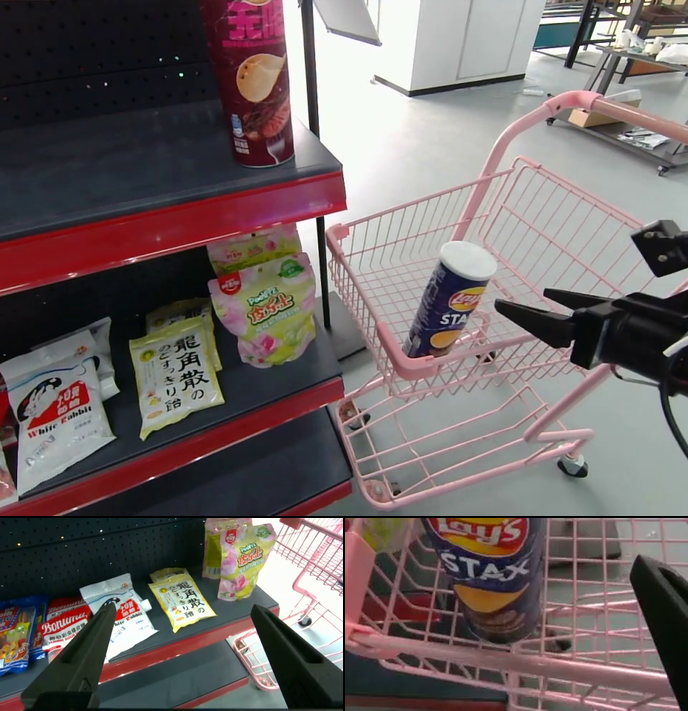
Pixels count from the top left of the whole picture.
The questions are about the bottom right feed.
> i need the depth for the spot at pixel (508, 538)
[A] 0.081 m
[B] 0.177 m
[B]
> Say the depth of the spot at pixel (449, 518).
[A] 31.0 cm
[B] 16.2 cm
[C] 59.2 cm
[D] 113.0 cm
[B]
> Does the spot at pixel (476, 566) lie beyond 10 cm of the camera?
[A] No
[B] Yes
[B]
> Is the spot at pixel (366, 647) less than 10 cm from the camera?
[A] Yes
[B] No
[B]
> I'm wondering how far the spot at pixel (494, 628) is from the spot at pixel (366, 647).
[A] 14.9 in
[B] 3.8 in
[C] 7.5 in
[B]
